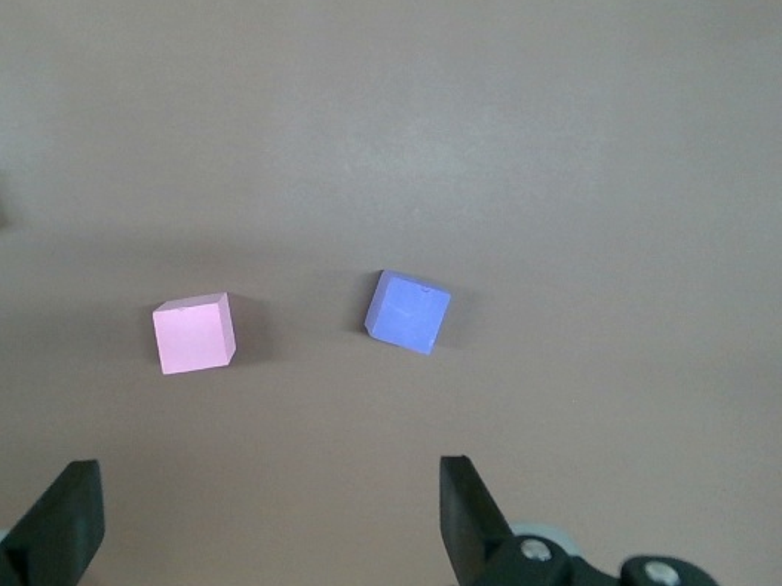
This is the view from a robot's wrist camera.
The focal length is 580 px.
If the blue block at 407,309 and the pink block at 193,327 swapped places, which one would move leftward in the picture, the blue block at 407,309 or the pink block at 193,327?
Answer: The blue block.
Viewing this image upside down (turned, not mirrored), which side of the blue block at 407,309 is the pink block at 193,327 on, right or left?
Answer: Right.
